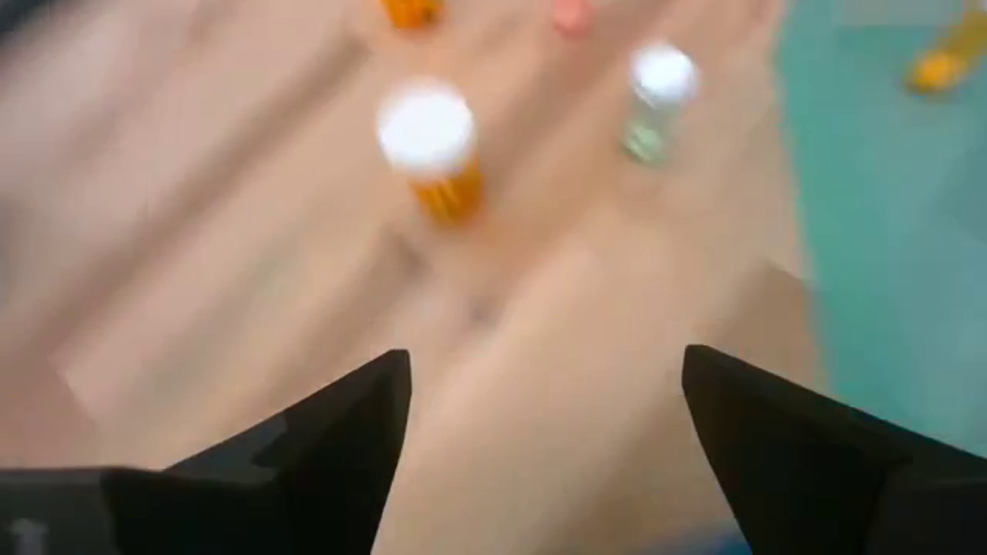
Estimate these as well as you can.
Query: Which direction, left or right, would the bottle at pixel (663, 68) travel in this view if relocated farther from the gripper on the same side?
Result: right
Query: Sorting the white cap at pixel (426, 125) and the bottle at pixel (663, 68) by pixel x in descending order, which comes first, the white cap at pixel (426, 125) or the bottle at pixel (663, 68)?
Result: the bottle
